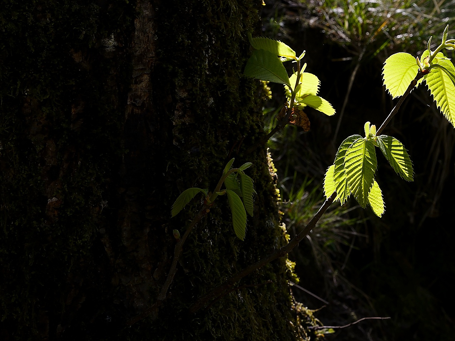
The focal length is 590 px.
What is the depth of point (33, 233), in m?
0.416
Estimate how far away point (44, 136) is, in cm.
41.3
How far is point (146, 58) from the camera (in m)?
0.432
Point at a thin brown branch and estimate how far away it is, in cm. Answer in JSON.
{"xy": [294, 241], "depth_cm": 43.7}
